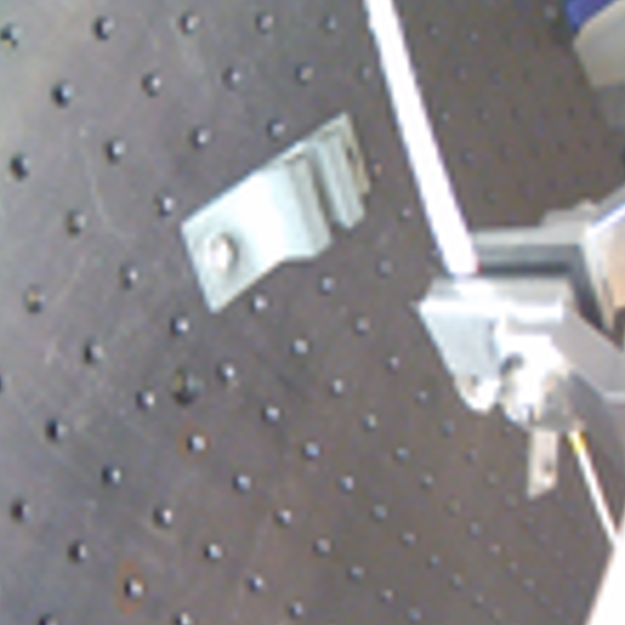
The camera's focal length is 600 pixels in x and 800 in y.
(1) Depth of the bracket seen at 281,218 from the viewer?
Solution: approximately 23.7 cm
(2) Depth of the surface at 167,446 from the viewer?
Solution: approximately 22.5 cm
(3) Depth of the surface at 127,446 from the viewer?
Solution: approximately 21.6 cm
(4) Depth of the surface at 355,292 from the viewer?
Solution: approximately 27.6 cm
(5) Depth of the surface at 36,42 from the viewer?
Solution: approximately 19.1 cm
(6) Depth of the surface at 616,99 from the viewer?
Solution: approximately 89.2 cm
